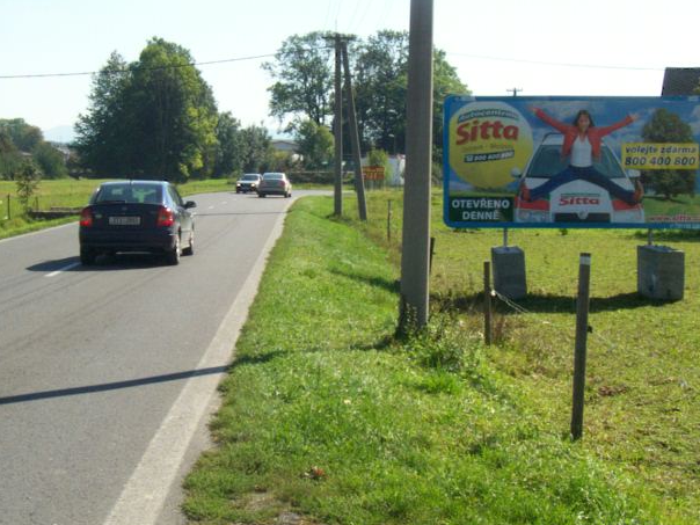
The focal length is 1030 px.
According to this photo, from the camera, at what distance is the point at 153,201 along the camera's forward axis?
20207mm

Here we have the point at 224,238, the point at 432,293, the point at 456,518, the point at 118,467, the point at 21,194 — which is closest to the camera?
the point at 456,518

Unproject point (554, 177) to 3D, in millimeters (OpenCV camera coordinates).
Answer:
(3980, -1650, 20203)

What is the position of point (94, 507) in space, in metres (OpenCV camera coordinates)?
(-1.40, 1.34, 5.66)

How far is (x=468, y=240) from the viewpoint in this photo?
36.7m

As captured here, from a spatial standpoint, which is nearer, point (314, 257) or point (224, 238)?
point (314, 257)

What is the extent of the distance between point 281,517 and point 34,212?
3769 cm

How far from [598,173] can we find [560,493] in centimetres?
1523

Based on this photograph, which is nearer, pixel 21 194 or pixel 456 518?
pixel 456 518

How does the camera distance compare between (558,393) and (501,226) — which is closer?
(558,393)

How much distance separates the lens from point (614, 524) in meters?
5.52

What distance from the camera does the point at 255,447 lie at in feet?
22.1

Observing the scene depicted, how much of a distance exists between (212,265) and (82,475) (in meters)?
13.8

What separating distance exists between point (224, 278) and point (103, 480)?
38.1ft

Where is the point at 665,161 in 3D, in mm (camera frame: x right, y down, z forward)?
(6247, -1998, 20572)

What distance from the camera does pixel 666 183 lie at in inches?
814

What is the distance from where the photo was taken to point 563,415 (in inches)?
380

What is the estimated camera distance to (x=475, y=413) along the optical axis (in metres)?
8.10

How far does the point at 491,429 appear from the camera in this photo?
7495 millimetres

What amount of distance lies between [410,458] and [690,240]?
1324 inches

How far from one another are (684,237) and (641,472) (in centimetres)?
3323

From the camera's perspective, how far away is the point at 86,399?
27.5ft

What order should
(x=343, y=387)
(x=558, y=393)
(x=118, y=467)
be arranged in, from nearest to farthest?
(x=118, y=467)
(x=343, y=387)
(x=558, y=393)
